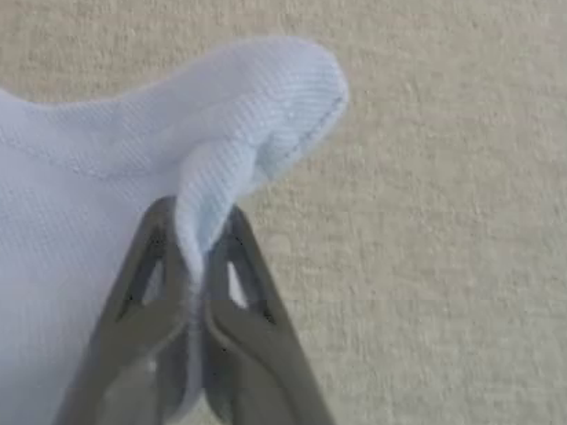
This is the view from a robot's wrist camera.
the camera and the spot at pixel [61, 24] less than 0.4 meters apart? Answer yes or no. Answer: yes
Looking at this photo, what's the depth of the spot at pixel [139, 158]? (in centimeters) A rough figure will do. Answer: 15 centimeters from the camera.
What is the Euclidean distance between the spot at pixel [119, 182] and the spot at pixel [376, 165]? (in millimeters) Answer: That's roughly 73 millimeters.
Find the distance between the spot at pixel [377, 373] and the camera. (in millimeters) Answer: 165 millimeters from the camera.
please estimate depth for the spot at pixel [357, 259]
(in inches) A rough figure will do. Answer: I'd estimate 7 inches.
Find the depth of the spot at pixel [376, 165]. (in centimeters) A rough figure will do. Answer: About 19 centimeters from the camera.
